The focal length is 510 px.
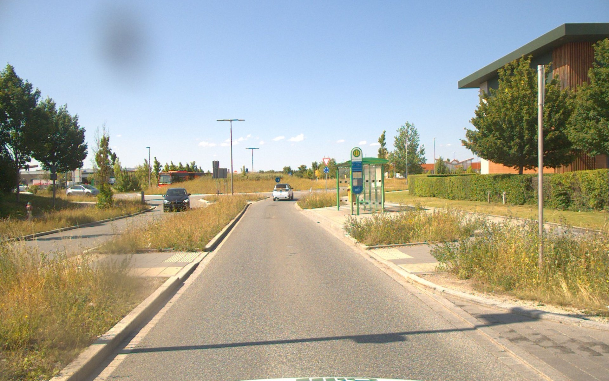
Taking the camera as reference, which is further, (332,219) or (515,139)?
(515,139)

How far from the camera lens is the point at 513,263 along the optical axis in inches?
309

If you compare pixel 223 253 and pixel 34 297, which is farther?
pixel 223 253

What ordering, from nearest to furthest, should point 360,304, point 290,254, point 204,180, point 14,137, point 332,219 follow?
1. point 360,304
2. point 290,254
3. point 332,219
4. point 14,137
5. point 204,180

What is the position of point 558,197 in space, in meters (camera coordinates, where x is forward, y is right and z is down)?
(20.64, 10.03, 0.40)

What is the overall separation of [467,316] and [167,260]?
22.1 feet

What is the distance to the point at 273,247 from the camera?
1341cm

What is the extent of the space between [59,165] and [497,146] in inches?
1471

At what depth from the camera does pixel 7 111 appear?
34228mm

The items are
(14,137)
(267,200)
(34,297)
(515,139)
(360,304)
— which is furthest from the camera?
(267,200)

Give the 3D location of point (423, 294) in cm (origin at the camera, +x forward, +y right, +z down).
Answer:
(736, 164, 147)

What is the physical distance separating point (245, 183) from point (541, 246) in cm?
5597

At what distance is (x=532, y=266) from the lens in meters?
7.55

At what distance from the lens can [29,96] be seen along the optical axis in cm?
3601

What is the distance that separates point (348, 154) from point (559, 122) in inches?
380

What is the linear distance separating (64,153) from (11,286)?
39.1 meters

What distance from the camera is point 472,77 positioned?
4158 centimetres

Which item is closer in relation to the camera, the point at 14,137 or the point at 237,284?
the point at 237,284

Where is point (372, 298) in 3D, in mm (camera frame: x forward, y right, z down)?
(7125, 874, 1477)

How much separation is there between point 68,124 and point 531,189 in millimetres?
36452

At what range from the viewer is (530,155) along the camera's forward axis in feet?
78.1

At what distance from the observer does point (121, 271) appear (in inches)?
301

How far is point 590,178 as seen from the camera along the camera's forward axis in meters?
18.5
